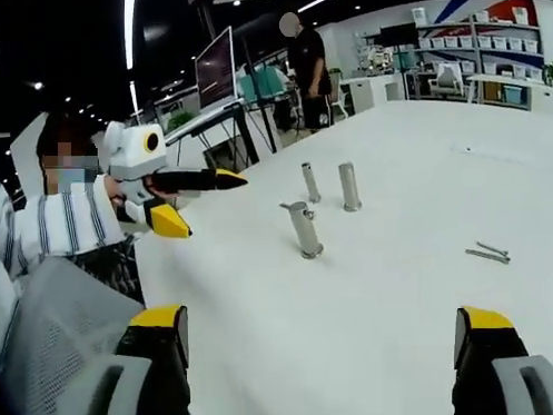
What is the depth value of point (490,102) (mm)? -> Around 2820 mm
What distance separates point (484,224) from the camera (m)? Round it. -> Around 0.19 m
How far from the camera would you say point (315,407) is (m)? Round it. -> Around 0.12 m
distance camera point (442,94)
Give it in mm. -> Around 3324 mm
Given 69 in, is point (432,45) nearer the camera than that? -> No
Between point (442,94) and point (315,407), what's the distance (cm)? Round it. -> Around 505 cm
